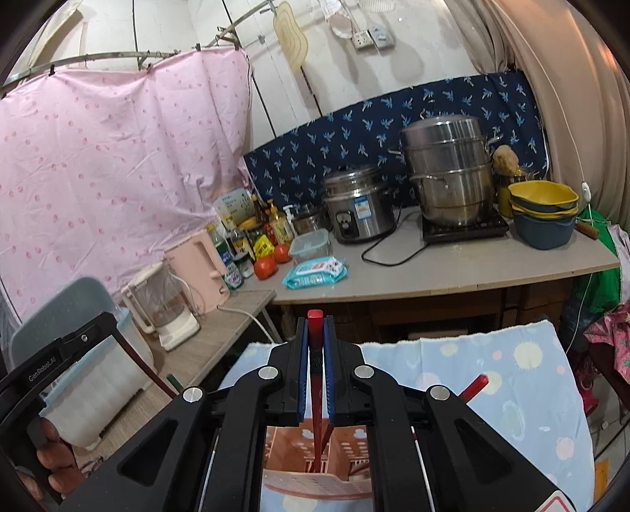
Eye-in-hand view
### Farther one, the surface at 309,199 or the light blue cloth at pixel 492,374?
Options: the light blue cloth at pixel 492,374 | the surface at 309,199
the surface at 309,199

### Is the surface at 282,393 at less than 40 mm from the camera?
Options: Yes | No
No

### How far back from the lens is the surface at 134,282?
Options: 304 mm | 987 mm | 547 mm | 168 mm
547 mm

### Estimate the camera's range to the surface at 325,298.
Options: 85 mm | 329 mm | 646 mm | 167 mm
646 mm

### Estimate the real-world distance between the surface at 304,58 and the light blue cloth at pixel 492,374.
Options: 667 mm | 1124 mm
1124 mm

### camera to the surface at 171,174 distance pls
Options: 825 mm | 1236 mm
825 mm

